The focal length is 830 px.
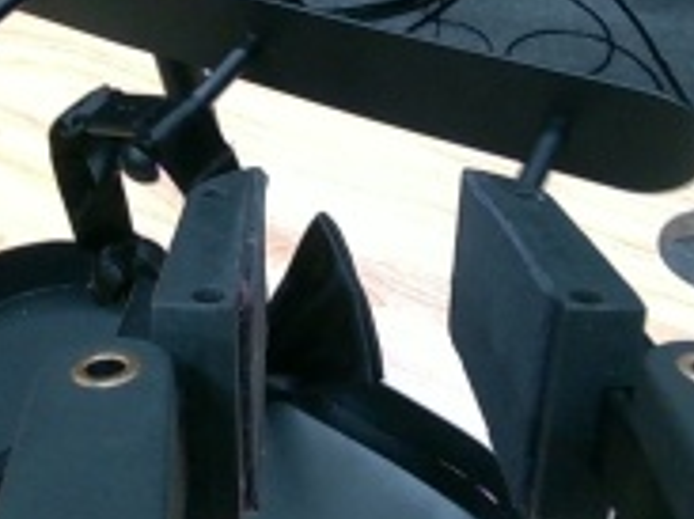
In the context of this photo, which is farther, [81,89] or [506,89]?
[81,89]

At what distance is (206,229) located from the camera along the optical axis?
90mm

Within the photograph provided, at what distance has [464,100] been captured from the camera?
0.16 metres

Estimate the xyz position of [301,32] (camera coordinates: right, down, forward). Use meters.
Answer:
(-0.009, -0.046, 0.163)

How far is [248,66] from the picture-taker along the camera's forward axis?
170mm

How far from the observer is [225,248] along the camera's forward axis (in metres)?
0.09

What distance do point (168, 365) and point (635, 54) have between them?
1542 millimetres

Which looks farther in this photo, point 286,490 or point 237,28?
point 286,490

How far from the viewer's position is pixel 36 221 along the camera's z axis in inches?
16.11

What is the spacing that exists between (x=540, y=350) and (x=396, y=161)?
0.34 m

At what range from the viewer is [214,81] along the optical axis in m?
0.16

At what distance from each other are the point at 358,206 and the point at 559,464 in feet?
1.03

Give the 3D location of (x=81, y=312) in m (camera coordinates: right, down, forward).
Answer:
(-0.120, 0.024, 0.364)

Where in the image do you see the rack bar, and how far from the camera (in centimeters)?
(347, 73), 16.7 centimeters

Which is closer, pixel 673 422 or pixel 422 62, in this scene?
pixel 673 422

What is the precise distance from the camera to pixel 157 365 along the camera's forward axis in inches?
2.82

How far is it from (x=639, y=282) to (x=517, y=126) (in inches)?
8.56

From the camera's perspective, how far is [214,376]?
0.250 feet
